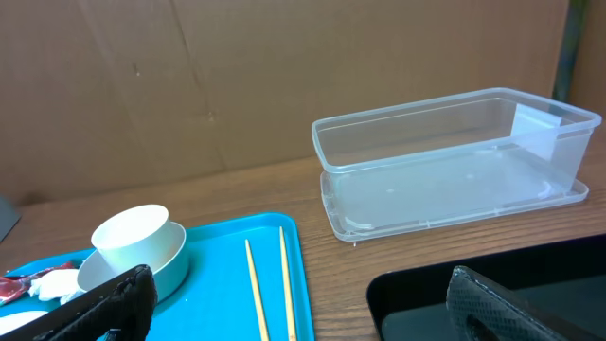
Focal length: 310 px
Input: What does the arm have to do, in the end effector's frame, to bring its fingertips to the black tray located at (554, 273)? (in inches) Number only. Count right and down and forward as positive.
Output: (9.0, 5.1, 5.6)
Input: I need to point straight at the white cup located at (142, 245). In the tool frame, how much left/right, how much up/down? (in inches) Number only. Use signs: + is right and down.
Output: (-6.3, 5.0)
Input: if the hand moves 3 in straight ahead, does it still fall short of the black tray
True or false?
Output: True
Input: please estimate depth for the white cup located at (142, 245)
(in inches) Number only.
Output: 12.2
